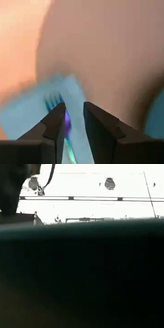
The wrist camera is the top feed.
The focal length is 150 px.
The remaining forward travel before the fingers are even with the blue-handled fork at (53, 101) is 0.075 metres.
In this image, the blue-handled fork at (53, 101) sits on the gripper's left.
